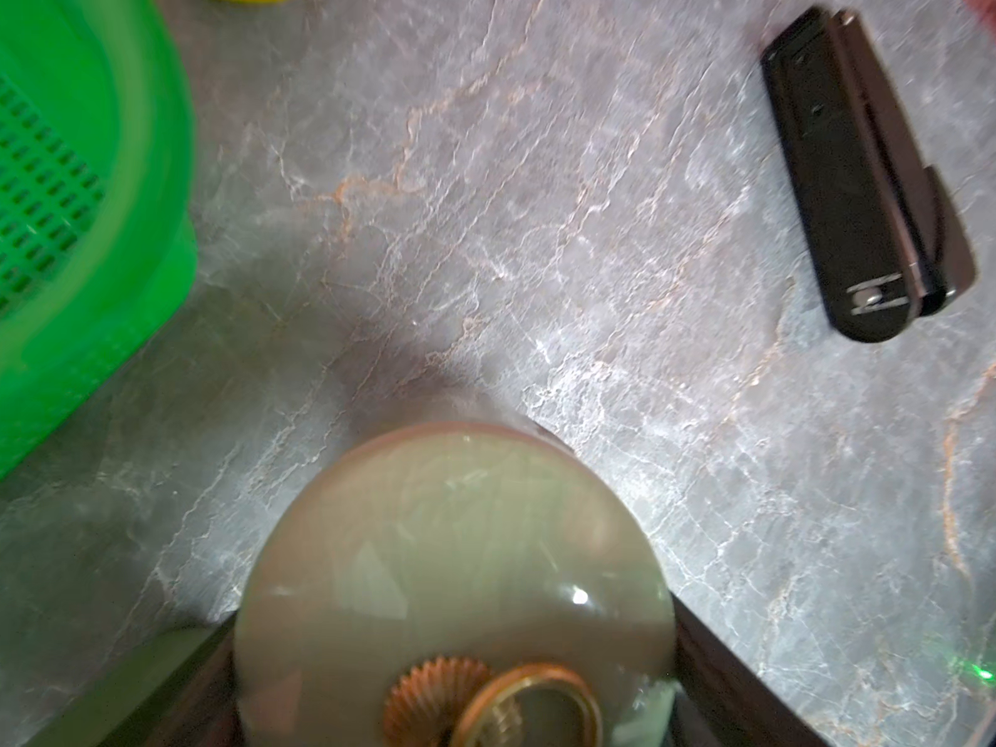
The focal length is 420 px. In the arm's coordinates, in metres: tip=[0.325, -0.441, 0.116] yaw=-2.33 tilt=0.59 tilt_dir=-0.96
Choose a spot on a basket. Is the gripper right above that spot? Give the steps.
Basket: at (25, 272)
Spot straight below the gripper: (457, 612)
Gap right in the image ≈ -0.169 m
Gap up in the image ≈ 0.098 m
Image right, in the arm's axes = (cos(yaw), sin(yaw)) = (cos(-2.33), sin(-2.33)) = (-0.688, -0.725)
Image up, in the arm's axes = (-sin(yaw), cos(yaw)) = (0.725, -0.688)
Move = gap right * image right + gap up * image up = -0.169 * (-0.688, -0.725) + 0.098 * (0.725, -0.688) = (0.187, 0.055) m
New position = tip + move = (0.325, -0.441) + (0.187, 0.055) = (0.512, -0.386) m
Length of the move = sqrt(0.187^2 + 0.055^2) = 0.195 m
Lined up (within 0.02 m)? 0.195 >= 0.02, so no
